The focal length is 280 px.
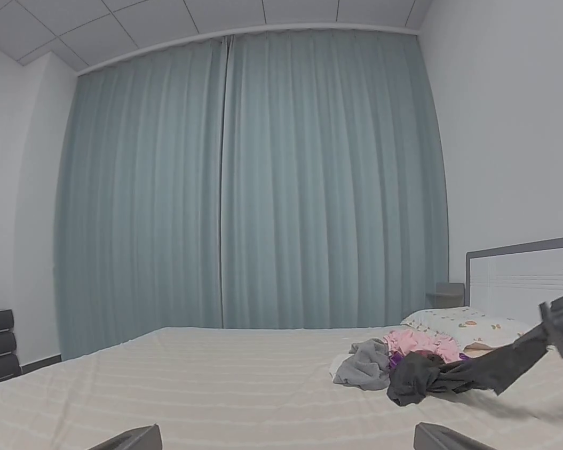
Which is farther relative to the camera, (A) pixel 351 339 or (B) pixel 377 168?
(B) pixel 377 168

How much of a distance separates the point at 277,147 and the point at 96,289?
185.1cm

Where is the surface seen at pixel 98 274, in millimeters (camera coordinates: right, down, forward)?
(-1526, 344, 2037)

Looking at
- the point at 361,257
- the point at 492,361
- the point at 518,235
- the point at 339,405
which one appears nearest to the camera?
the point at 492,361

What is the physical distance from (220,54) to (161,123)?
801mm

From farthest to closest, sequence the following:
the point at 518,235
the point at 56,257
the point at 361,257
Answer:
1. the point at 56,257
2. the point at 361,257
3. the point at 518,235

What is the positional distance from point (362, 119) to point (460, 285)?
1424 mm

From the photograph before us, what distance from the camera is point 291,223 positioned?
1.99 m

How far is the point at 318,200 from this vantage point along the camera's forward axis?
6.596 ft

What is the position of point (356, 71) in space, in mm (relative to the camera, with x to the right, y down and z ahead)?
(600, -1309, 2216)

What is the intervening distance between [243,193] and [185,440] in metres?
1.79

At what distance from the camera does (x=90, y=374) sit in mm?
687

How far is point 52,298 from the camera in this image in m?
2.01

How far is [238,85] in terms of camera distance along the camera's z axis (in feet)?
7.40

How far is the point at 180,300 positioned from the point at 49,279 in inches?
52.77

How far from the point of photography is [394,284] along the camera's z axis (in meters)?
1.87

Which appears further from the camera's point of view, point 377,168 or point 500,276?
point 377,168

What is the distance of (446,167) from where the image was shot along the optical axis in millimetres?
1952

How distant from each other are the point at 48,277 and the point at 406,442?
9.325 feet

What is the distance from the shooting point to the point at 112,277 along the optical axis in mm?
2020

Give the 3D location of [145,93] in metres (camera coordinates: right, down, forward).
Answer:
(-1.193, -1.228, 2.334)

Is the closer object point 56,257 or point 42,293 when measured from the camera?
point 42,293

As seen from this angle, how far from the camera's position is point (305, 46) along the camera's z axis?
7.544ft
